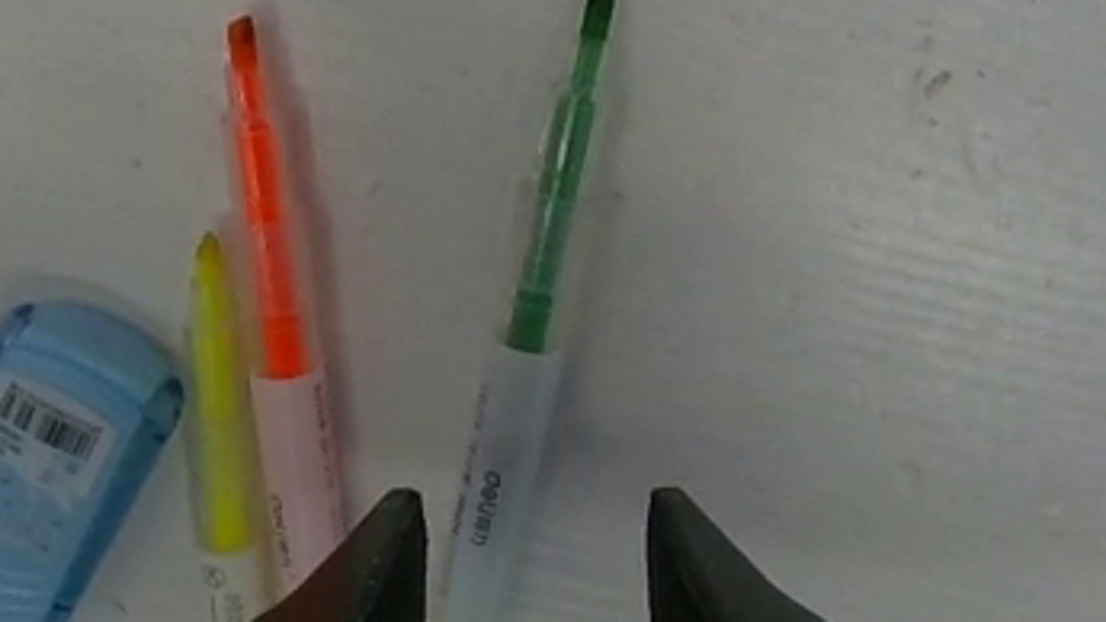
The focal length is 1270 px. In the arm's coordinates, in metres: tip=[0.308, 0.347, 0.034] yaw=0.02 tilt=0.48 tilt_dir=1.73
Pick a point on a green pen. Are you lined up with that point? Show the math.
Green pen: pixel (533, 306)
Where the gripper would land: (553, 406)
Error right in the image ≈ -0.003 m
Error up in the image ≈ 0.016 m
Image right, in the arm's axes = (cos(yaw), sin(yaw)) = (cos(0.02), sin(0.02)) = (1.000, 0.020)
Image up, in the arm's axes = (-sin(yaw), cos(yaw)) = (-0.020, 1.000)
Move = error right × image right + error up × image up = -0.003 × (1.000, 0.020) + 0.016 × (-0.020, 1.000) = (-0.003, 0.016) m
Target = tip + move = (0.308, 0.347) + (-0.003, 0.016) = (0.305, 0.363) m
Length of the move = √((-0.003)² + 0.016²) = 0.016 m
Lined up (within 0.02 m)? 0.016 < 0.02, so yes
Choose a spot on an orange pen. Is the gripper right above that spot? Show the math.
Orange pen: pixel (274, 238)
Where the gripper would land: (553, 406)
Error right in the image ≈ -0.036 m
Error up in the image ≈ 0.025 m
Image right, in the arm's axes = (cos(yaw), sin(yaw)) = (cos(0.02), sin(0.02)) = (1.000, 0.020)
Image up, in the arm's axes = (-sin(yaw), cos(yaw)) = (-0.020, 1.000)
Move = error right × image right + error up × image up = -0.036 × (1.000, 0.020) + 0.025 × (-0.020, 1.000) = (-0.036, 0.024) m
Target = tip + move = (0.308, 0.347) + (-0.036, 0.024) = (0.272, 0.371) m
Length of the move = √((-0.036)² + 0.024²) = 0.043 m
Lined up (within 0.02 m)? 0.043 ≥ 0.02, so no
